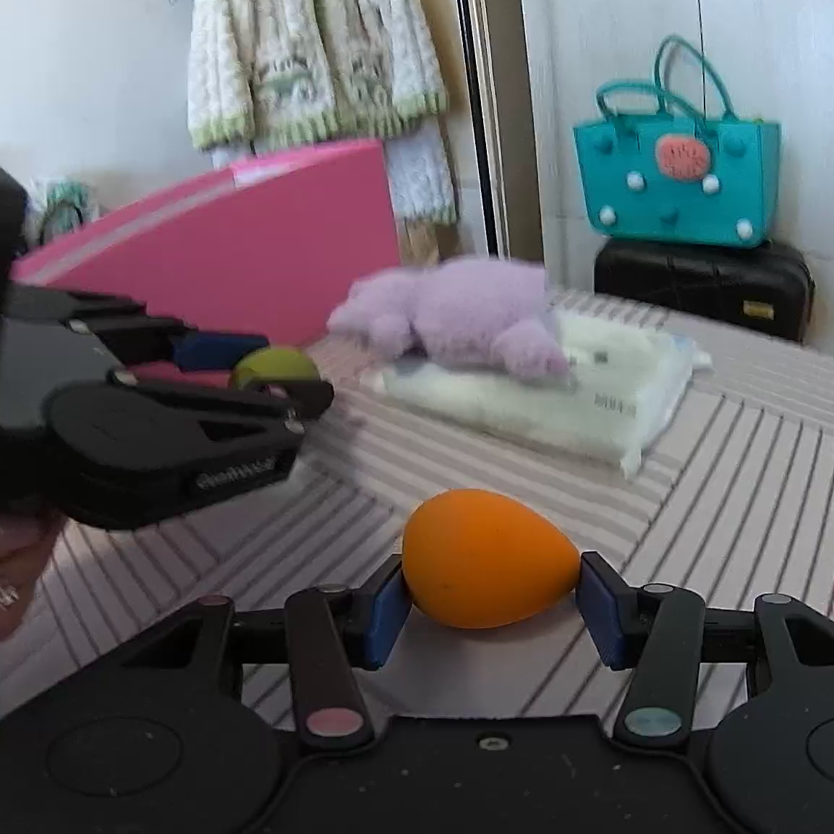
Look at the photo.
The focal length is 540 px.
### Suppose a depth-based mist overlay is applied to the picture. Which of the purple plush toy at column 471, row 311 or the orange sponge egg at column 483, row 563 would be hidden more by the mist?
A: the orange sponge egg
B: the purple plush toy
B

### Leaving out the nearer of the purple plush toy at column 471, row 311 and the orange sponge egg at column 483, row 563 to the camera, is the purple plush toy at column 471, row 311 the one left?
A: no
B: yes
B

